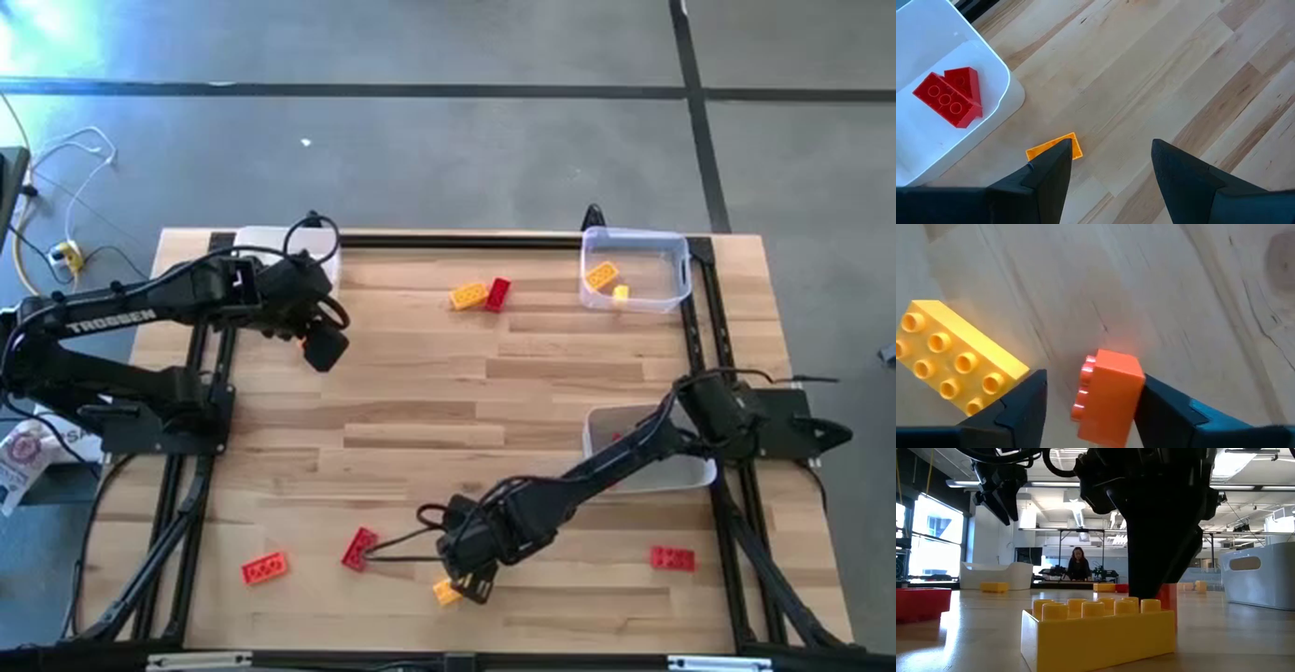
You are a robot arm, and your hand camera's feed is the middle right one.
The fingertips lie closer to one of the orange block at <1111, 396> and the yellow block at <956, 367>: the orange block.
